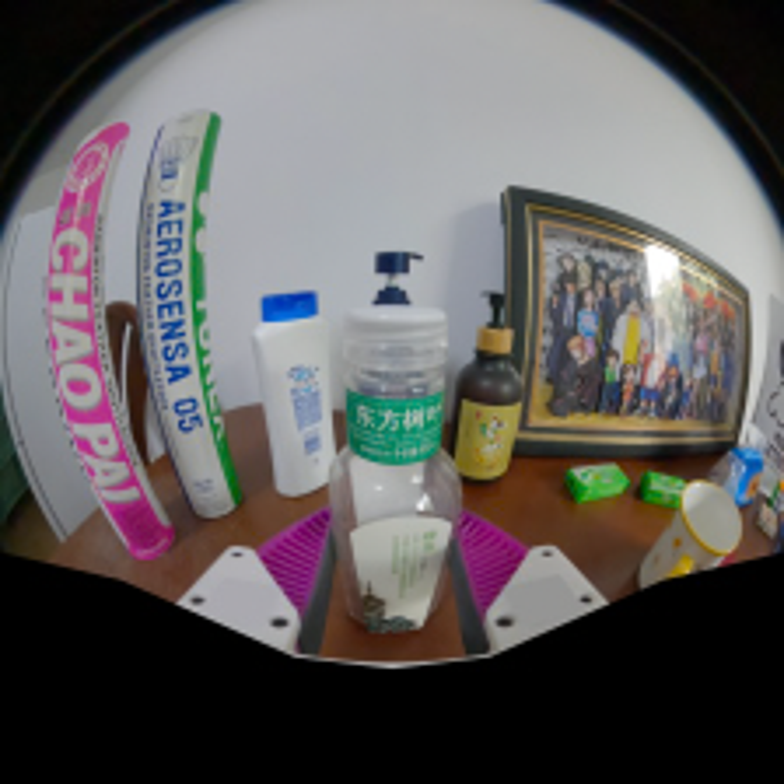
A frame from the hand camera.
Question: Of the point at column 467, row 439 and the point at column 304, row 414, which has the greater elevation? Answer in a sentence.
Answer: The point at column 304, row 414 is higher.

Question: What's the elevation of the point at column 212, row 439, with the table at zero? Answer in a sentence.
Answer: Its height is 8.6 cm.

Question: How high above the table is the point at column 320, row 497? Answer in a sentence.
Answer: Its height is 0.0 cm.

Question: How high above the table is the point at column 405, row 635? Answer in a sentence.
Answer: Its height is 0.0 cm.

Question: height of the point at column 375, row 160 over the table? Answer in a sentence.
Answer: It's 39.7 cm up.

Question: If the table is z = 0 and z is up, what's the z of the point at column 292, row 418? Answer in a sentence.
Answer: It's 9.3 cm up.

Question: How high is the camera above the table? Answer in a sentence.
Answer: It's 21.4 cm up.

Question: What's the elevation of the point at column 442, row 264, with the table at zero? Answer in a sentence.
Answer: It's 23.2 cm up.

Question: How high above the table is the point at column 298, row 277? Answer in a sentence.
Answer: It's 21.6 cm up.

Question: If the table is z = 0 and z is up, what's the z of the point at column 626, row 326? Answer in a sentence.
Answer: It's 18.4 cm up.

